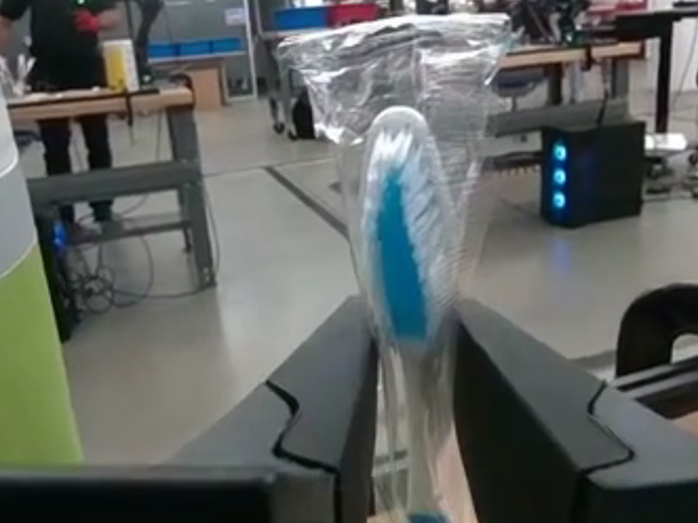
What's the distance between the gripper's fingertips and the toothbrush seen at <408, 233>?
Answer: 0.9 in.
